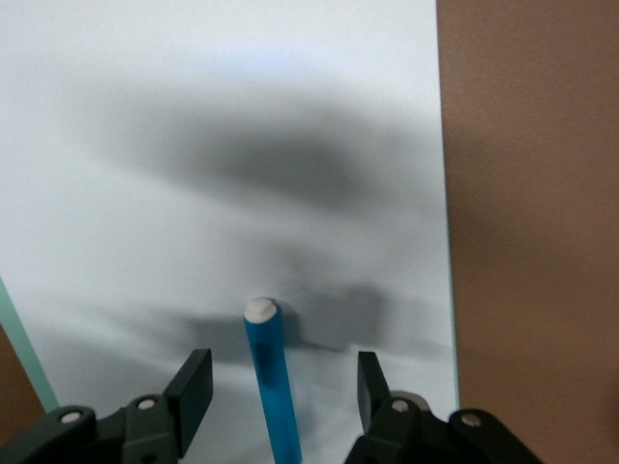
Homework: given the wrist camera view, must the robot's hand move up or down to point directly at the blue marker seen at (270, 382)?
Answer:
The gripper should go down.
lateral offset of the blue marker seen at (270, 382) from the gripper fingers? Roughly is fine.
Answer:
About 1 cm to the left.
